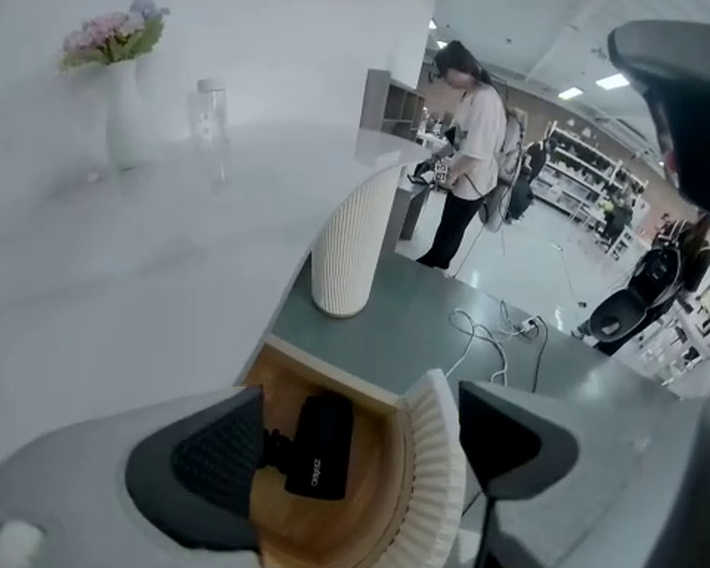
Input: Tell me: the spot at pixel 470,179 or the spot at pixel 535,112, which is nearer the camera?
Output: The spot at pixel 470,179.
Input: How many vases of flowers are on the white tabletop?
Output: One.
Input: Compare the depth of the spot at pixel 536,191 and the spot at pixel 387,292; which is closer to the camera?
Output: The spot at pixel 387,292.
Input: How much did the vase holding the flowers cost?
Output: Can't tell from the photo.
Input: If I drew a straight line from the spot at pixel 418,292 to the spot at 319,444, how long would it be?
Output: 1.11 metres.
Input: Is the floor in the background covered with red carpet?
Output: No, the floor in the background is pale and shiny.
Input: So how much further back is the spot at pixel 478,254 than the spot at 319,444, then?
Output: 1.97 metres.
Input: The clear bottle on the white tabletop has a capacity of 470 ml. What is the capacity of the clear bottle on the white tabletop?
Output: 470 ml.
